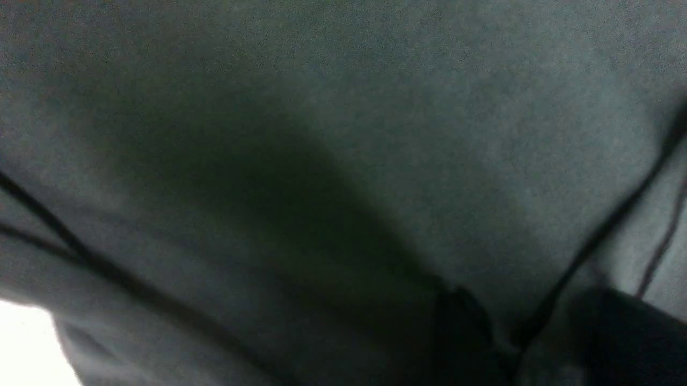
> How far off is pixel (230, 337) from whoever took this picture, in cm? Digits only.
14
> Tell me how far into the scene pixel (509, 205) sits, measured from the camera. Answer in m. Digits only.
0.13
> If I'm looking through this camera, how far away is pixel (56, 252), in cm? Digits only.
13
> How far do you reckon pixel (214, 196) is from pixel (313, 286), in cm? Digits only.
4
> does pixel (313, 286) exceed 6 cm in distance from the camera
yes
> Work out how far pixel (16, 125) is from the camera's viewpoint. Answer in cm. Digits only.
12
